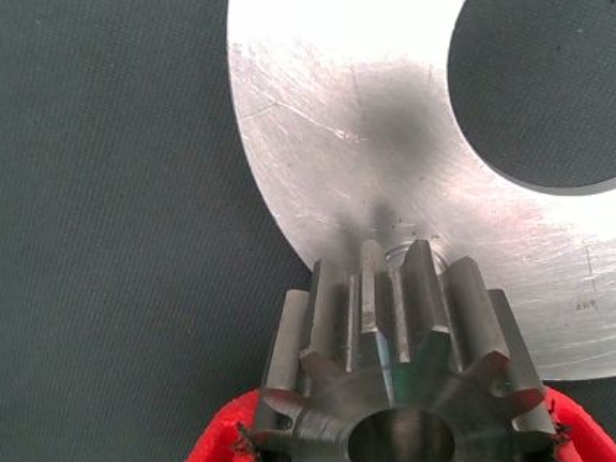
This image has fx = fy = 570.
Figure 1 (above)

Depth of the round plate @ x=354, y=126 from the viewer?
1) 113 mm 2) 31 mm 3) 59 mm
1) 113 mm
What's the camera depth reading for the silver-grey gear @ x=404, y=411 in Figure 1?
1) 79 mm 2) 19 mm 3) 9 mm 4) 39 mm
1) 79 mm
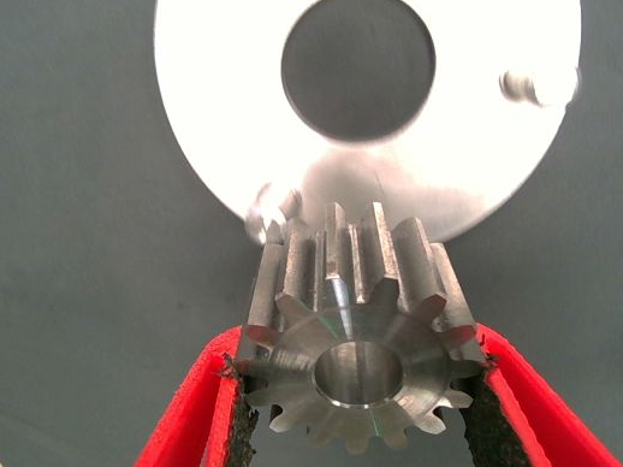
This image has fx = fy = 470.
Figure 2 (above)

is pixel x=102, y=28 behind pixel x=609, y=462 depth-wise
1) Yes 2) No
1) Yes
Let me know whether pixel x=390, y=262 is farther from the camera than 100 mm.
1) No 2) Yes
1) No
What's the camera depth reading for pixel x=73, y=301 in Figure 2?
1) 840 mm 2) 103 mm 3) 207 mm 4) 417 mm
3) 207 mm
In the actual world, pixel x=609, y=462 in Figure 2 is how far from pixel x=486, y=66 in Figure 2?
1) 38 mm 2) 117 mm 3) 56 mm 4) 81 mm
2) 117 mm
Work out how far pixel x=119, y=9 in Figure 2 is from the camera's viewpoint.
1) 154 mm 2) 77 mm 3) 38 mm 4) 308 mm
1) 154 mm
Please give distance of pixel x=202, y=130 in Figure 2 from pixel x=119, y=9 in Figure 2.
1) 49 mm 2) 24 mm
1) 49 mm
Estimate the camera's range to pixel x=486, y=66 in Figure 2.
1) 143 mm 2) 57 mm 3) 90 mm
1) 143 mm
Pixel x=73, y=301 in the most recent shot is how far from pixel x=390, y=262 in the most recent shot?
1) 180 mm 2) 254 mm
1) 180 mm
